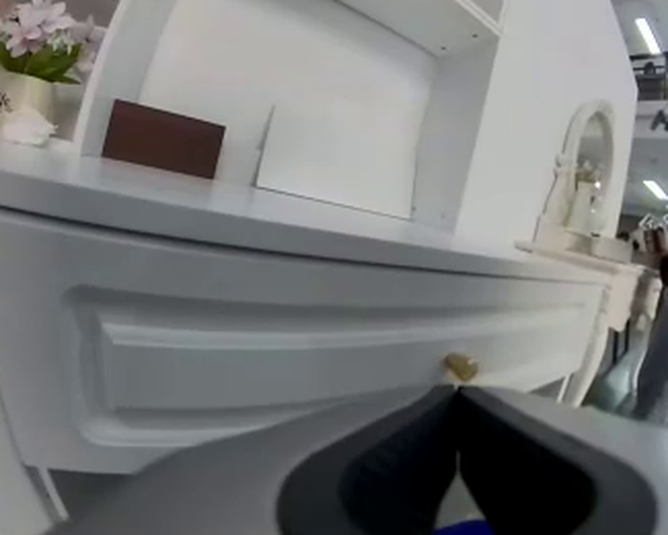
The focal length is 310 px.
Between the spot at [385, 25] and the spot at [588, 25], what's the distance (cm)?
about 127.0 centimetres
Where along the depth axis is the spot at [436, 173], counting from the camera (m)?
about 0.739 metres
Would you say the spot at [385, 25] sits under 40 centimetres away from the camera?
no
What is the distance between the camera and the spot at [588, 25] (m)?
about 0.918 metres
